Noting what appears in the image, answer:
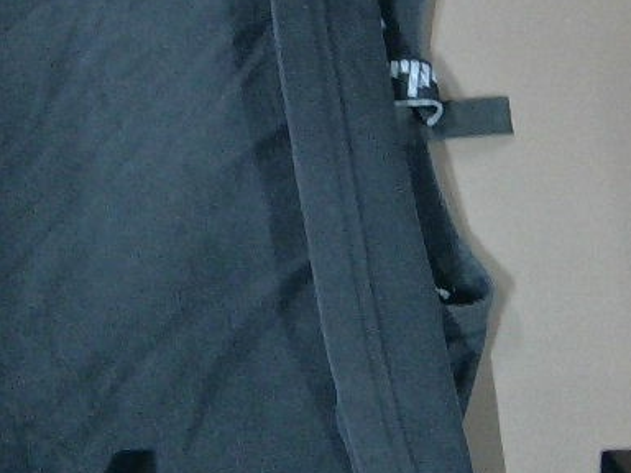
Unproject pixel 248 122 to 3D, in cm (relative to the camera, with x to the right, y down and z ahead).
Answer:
(-3.0, -5.2, 34.1)

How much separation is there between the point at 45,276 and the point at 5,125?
77mm

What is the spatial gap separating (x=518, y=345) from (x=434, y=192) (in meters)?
0.071

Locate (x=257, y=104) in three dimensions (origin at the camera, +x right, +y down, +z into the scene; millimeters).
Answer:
(-26, -60, 341)

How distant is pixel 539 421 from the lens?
0.311 meters

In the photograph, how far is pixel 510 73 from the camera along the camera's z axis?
314 millimetres

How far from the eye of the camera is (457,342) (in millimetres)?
317

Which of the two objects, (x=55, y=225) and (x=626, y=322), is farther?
(x=55, y=225)

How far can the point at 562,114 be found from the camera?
30.9cm

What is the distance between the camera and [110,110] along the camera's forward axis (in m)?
0.354

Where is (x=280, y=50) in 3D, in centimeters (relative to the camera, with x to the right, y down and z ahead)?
(-1.5, -8.1, 32.6)

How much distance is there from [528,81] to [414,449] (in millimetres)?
157

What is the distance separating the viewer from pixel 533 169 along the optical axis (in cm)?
31.2

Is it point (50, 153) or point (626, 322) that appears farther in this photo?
point (50, 153)

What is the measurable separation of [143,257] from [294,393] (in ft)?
0.303

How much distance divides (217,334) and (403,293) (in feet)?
0.288

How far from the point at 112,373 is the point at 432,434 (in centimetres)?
14.8

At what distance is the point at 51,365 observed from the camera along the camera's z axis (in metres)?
0.361

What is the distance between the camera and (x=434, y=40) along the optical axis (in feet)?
1.063

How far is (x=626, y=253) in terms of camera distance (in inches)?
11.98

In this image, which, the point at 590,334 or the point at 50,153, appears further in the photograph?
the point at 50,153
